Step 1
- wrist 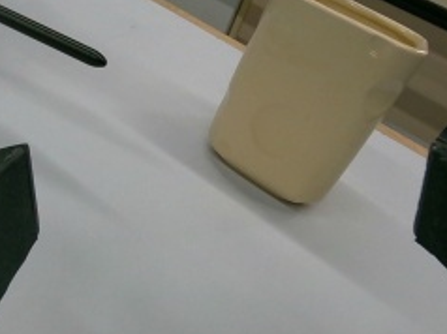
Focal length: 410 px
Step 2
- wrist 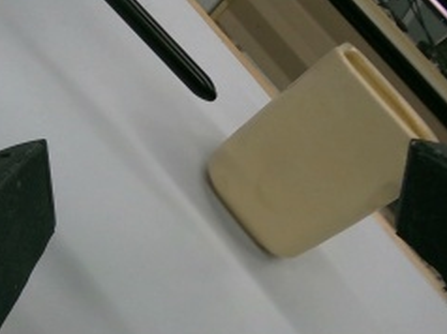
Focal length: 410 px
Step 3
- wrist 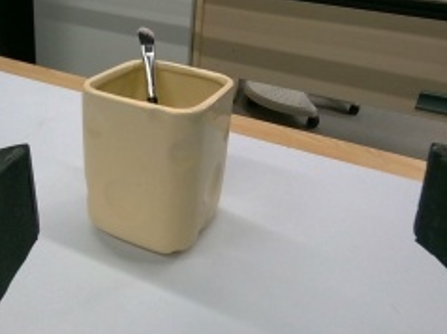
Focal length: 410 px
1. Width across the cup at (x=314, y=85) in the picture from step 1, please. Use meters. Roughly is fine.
0.08 m.
